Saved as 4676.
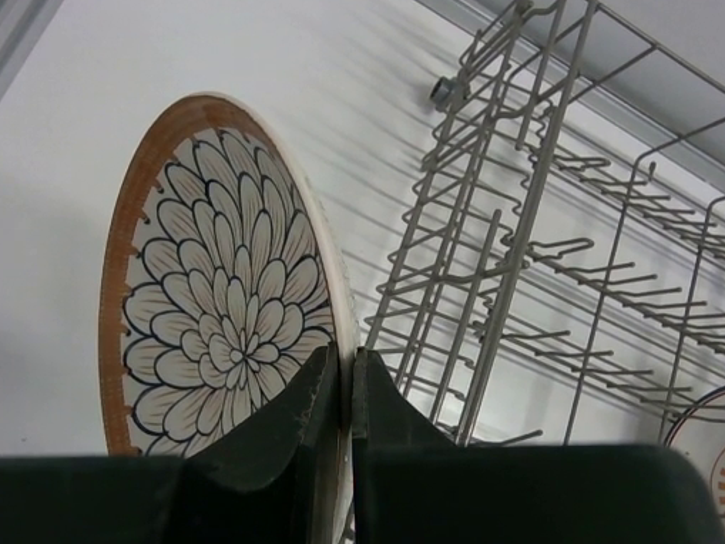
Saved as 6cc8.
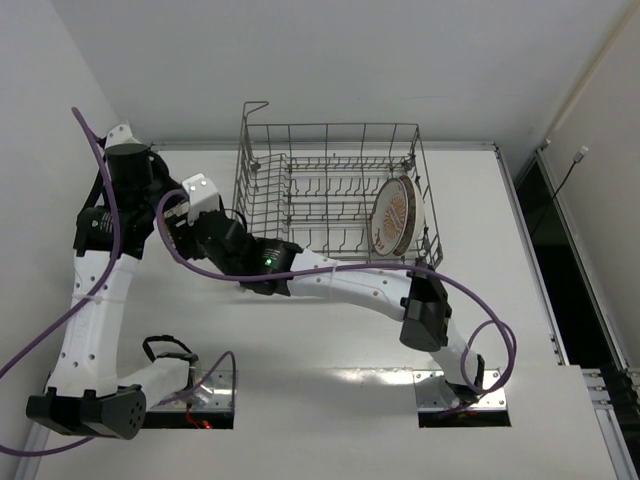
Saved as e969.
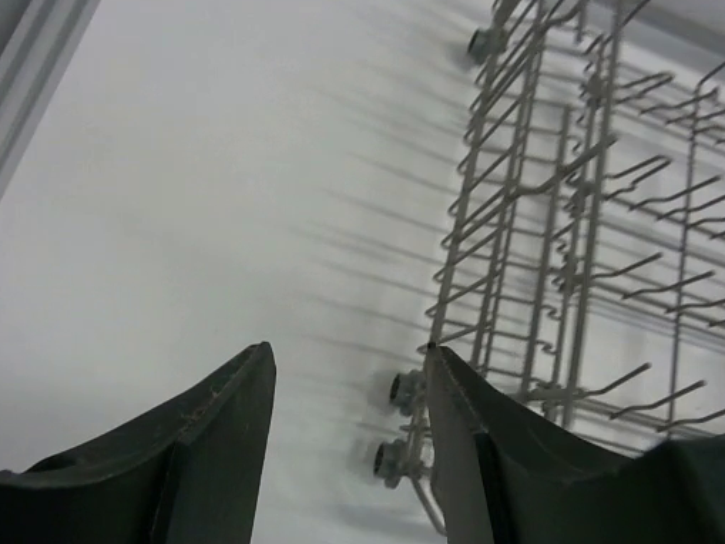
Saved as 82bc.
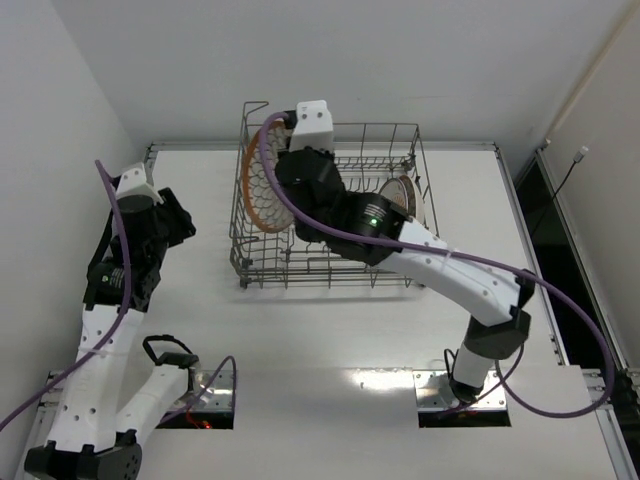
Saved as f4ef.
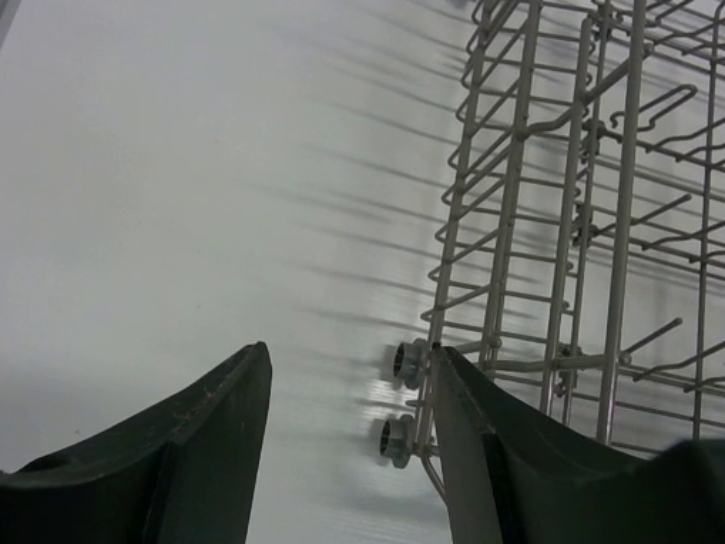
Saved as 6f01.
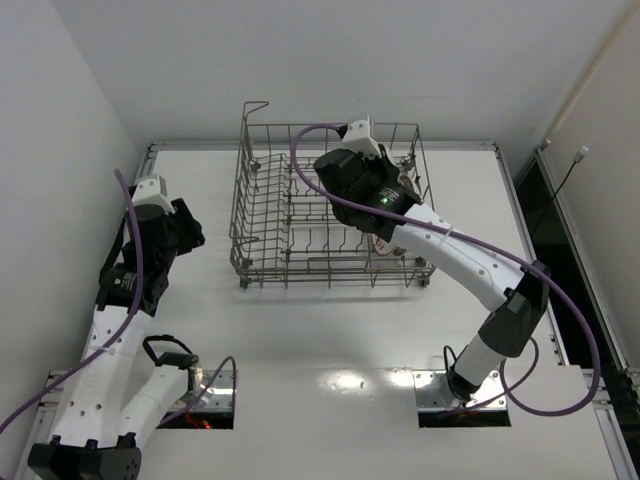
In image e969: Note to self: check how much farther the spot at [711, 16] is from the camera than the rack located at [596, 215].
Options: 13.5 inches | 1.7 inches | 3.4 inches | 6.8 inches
13.5 inches
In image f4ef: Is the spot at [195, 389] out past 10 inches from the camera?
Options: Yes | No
No
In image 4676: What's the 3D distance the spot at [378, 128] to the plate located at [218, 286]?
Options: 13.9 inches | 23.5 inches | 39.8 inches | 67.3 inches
13.9 inches
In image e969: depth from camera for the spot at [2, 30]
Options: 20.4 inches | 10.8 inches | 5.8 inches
20.4 inches
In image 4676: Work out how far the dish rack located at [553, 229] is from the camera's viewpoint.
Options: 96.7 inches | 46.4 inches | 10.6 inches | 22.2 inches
22.2 inches
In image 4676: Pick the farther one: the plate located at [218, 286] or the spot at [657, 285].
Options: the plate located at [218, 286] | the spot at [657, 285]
the spot at [657, 285]
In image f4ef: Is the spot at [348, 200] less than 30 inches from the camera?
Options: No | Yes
Yes
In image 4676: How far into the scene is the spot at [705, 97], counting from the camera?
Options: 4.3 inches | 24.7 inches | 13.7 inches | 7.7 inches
24.7 inches
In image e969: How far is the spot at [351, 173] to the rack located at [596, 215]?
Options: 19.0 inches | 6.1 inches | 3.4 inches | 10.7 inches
10.7 inches
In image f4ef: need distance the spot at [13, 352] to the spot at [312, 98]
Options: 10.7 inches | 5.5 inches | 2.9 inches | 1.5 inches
10.7 inches
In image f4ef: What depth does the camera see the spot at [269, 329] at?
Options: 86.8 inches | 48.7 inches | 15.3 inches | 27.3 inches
15.3 inches
